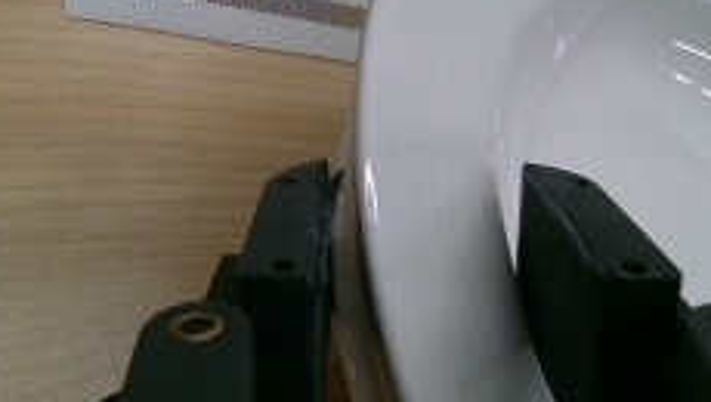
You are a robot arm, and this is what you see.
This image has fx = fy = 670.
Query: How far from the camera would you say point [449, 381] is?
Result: 0.079 m
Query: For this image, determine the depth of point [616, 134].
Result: 0.162 m
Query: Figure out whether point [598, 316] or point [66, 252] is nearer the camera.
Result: Point [598, 316]
